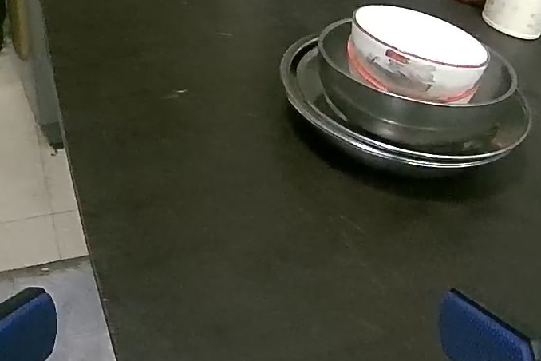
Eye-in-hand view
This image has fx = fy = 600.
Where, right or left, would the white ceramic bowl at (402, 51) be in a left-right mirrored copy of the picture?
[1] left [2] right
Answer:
[1]
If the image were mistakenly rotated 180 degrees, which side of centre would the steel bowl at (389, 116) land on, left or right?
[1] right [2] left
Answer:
[2]
